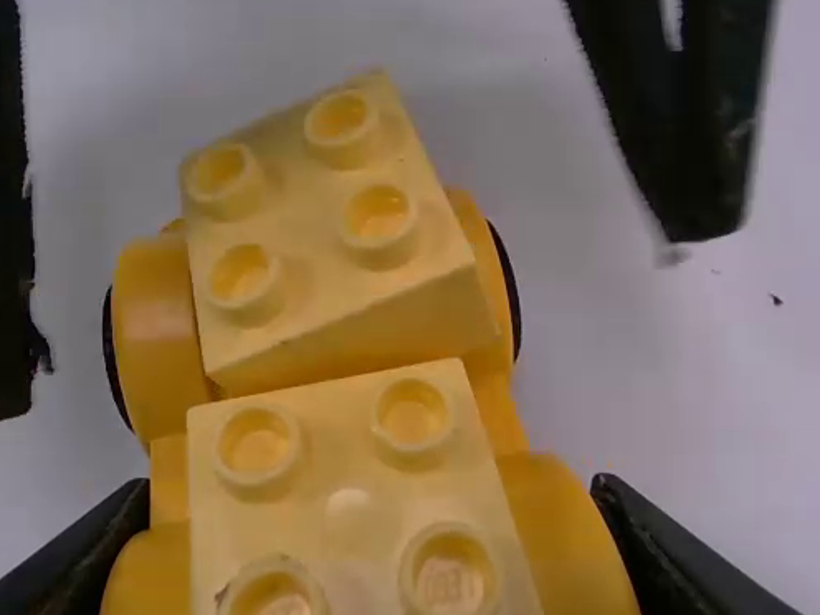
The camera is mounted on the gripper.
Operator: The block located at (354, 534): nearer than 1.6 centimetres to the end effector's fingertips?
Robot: no
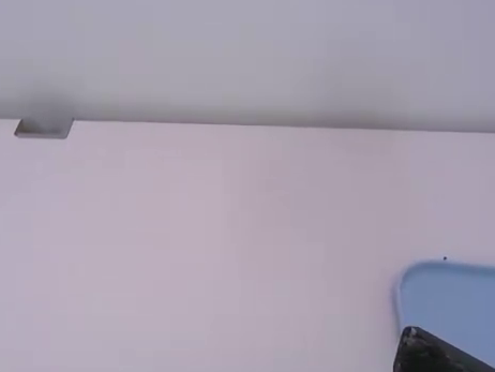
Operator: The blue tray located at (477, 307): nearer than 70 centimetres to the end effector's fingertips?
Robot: yes
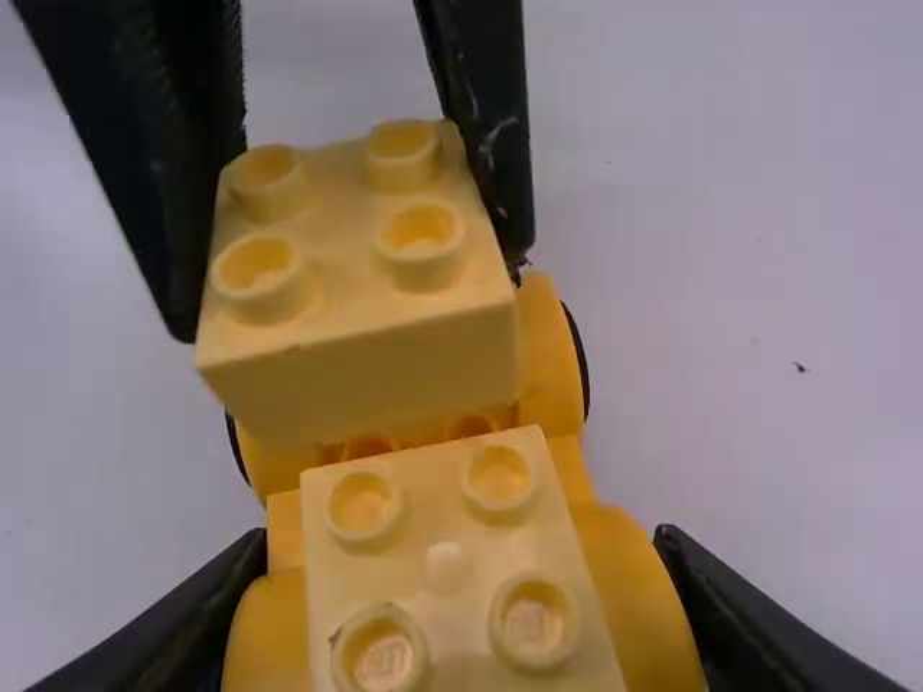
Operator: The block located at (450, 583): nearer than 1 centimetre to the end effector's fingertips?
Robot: no
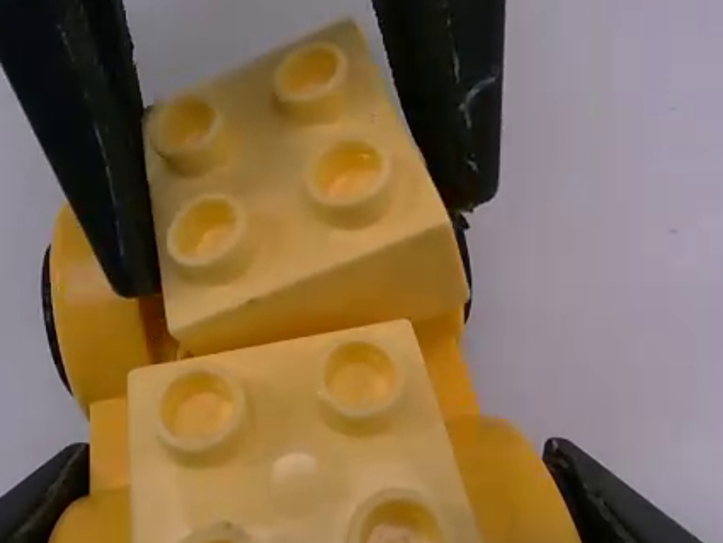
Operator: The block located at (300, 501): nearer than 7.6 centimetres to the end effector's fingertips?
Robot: yes
